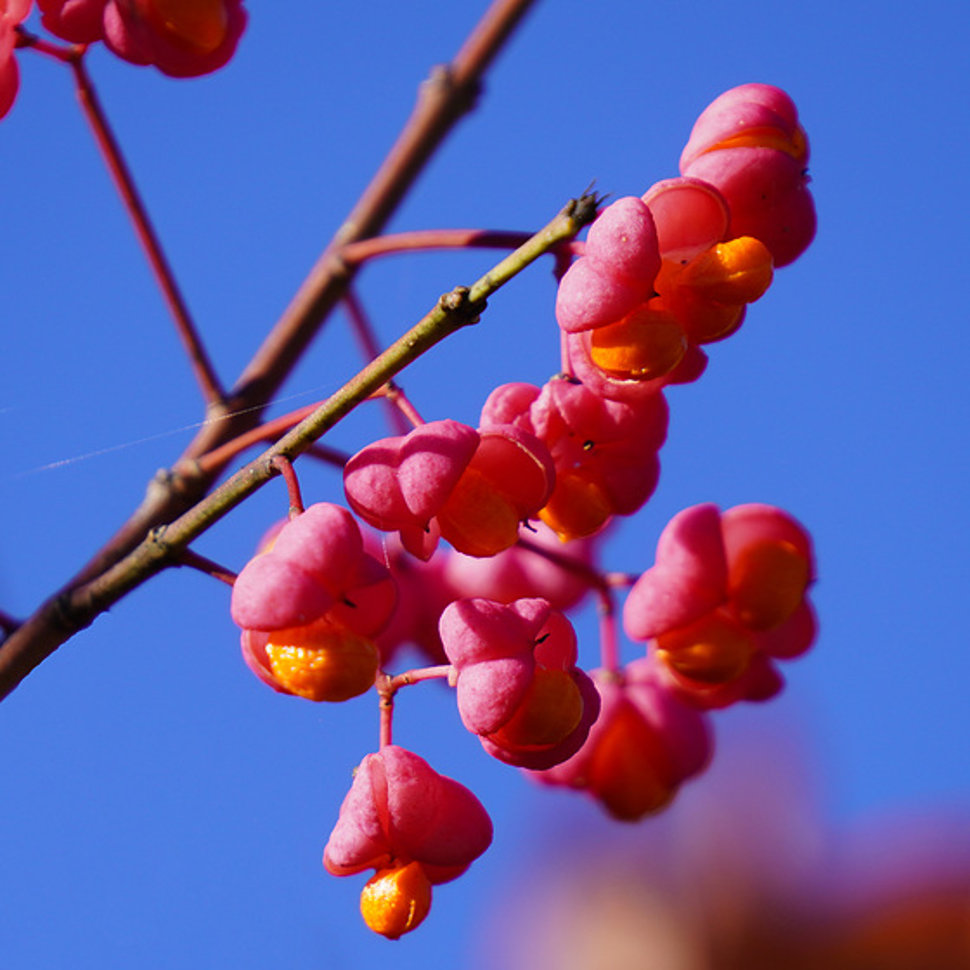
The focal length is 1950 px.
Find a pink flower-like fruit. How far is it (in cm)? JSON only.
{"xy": [451, 485], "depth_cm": 12.8}
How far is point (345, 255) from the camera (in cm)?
16.0
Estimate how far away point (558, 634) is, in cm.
13.2
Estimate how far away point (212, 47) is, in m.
0.148
